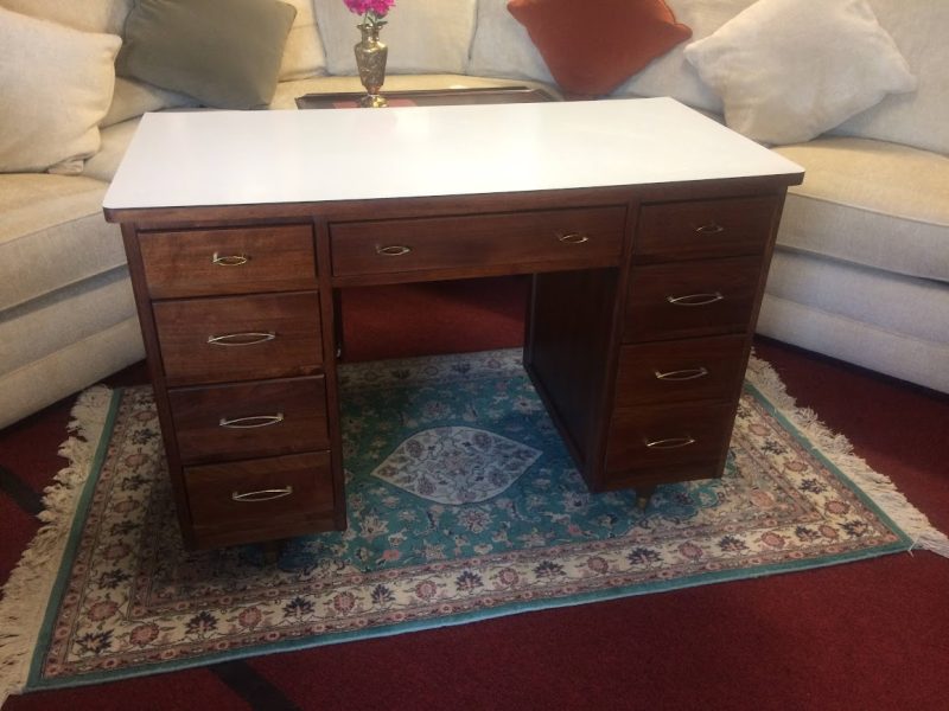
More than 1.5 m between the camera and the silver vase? Yes.
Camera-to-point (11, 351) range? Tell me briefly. Looks like 2.70 m.
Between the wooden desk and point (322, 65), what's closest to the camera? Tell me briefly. Closer: the wooden desk
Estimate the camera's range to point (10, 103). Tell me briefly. Point (10, 103) sits about 2.88 m away.
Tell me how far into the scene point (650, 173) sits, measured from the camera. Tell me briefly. It's 2.30 m away.
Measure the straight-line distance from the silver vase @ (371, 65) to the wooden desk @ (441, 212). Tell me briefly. Straight line: 1.00 m.
